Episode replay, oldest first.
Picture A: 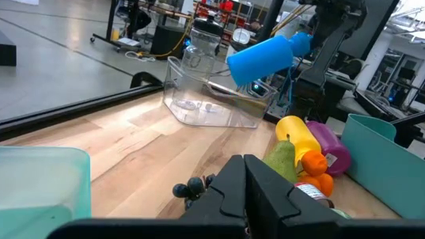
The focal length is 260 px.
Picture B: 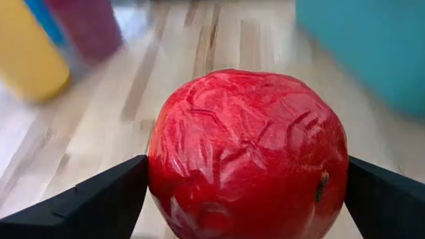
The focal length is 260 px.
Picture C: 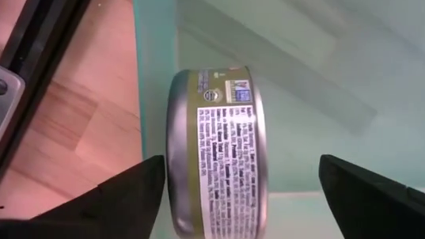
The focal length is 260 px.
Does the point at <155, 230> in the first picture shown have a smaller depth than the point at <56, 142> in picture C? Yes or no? yes
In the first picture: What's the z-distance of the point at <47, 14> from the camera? about 459.5 cm
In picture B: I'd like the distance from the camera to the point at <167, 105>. about 10.0 cm
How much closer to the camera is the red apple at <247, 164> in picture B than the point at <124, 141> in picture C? 10.0 cm
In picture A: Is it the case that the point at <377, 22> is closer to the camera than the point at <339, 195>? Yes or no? no
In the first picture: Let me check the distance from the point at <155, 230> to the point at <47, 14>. about 572.9 cm
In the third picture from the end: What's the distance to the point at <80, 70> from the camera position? about 297.5 cm
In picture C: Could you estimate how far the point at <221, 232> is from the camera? about 9.9 cm
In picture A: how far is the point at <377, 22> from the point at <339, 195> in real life about 87.2 cm
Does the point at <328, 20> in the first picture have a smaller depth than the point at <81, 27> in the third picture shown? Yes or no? no
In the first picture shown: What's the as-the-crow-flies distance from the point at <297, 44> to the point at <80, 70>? about 299.6 cm
